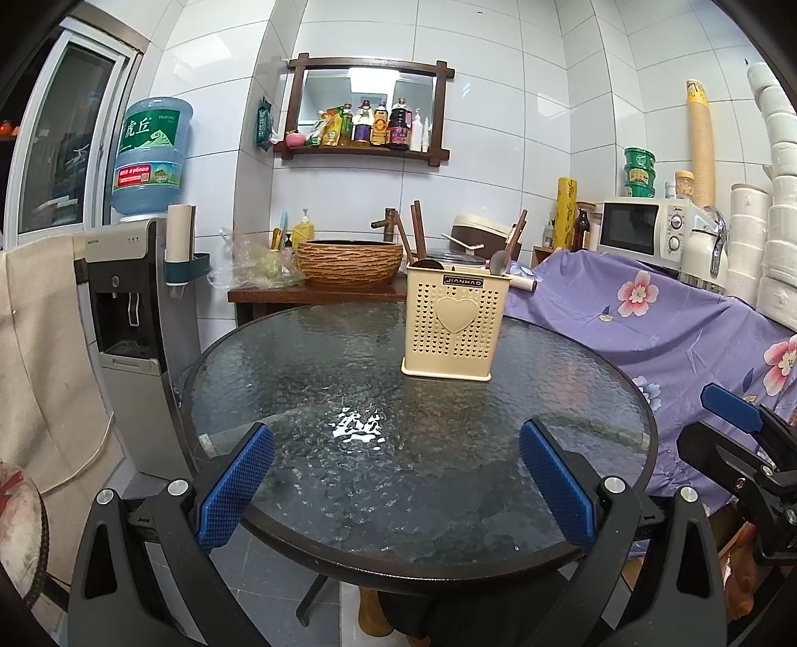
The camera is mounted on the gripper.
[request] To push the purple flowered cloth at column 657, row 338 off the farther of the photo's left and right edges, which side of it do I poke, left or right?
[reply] Right.
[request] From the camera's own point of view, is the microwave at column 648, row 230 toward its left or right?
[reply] Right.
